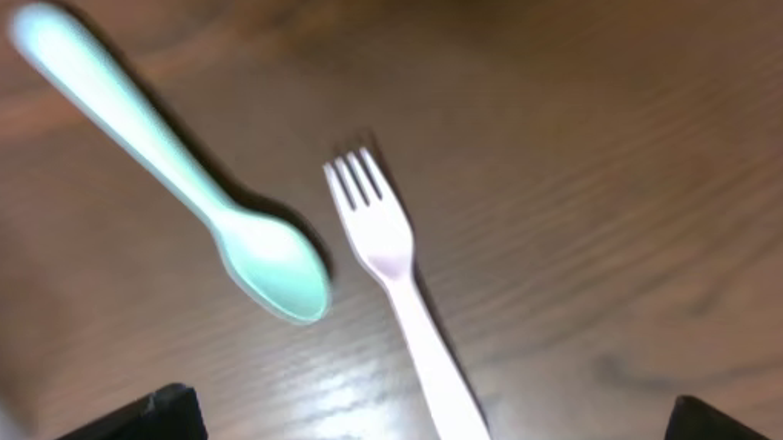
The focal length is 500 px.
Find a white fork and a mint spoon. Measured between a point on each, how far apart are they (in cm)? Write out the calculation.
White fork: at (372, 212), depth ~ 21.1 cm
Mint spoon: at (272, 261), depth ~ 20.7 cm
Gap across the image ~ 4.6 cm
Depth gap = 21.1 - 20.7 = 0.4 cm
Straight-line distance = sqrt(gap across the image**2 + depth gap**2) = sqrt(4.6**2 + 0.4**2) = 4.6 cm
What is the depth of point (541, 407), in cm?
24.0
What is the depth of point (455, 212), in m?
0.215
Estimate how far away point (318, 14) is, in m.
0.193
